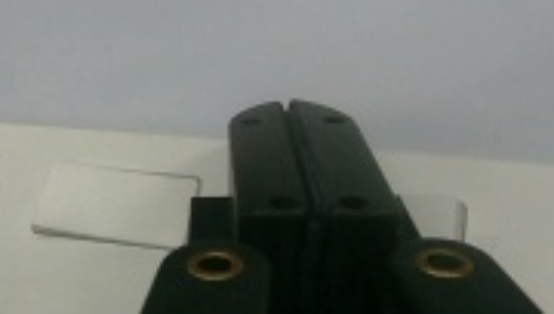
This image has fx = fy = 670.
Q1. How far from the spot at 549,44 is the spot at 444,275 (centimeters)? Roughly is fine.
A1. Approx. 9 centimeters.

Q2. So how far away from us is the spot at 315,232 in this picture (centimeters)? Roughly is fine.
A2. Approx. 8 centimeters.

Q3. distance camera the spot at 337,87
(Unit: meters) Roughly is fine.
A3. Approx. 0.15 meters.

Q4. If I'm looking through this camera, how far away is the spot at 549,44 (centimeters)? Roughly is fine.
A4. Approx. 15 centimeters.

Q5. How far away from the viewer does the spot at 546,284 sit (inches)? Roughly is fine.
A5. Approx. 4 inches.

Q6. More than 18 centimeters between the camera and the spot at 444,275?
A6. No.

